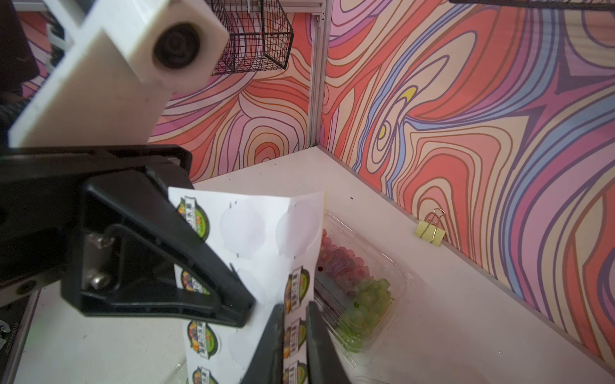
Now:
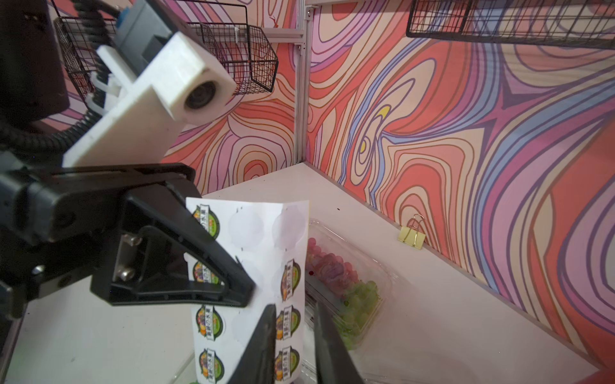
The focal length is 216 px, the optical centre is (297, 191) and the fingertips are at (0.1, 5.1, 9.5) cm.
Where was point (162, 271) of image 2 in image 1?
[148, 275]
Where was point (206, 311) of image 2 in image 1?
[198, 325]
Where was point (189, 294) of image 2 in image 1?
[175, 308]
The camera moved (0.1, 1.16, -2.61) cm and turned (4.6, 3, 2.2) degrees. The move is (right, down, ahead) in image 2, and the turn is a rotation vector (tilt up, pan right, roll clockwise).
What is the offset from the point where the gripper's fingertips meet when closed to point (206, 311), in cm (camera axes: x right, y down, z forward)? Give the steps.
In image 1: (198, 325)
Lens distortion: small
Corrected for the turn = (198, 325) rotated by (-4.6, -3, -2.2) degrees = (184, 359)
Parallax in y = 359 - 311 = 48 px
Pixels from centre = 359 - 191 = 168 px
Depth = (focal length * move down - pixels from centre * move ahead) / parallax = (216 * 1.16 - 168 * (-2.61)) / 48 = (250.56 - (-438.48)) / 48 = 689.04 / 48 = 14.4 cm
Right of the camera ~ -6.0 cm
Down from the camera ~ 7.5 cm
From the fingertips = (right, down, depth) - fingertips = (-6.0, 7.5, 14.4) - (0.1, 5.1, 9.5) = (-6.1, 2.4, 4.9) cm
Between the fingers? no
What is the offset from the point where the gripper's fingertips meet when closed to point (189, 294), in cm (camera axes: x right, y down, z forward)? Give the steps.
In image 1: (175, 308)
Lens distortion: small
Corrected for the turn = (175, 308) rotated by (-4.6, -3, -2.2) degrees = (158, 341)
Parallax in y = 341 - 294 = 47 px
Pixels from centre = 341 - 191 = 150 px
Depth = (focal length * move down - pixels from centre * move ahead) / parallax = (216 * 1.16 - 150 * (-2.61)) / 47 = (250.56 - (-391.5)) / 47 = 642.06 / 47 = 13.7 cm
Right of the camera ~ -6.8 cm
Down from the camera ~ 6.1 cm
From the fingertips = (right, down, depth) - fingertips = (-6.8, 6.1, 13.7) - (0.1, 5.1, 9.5) = (-6.9, 1.0, 4.2) cm
Between the fingers? no
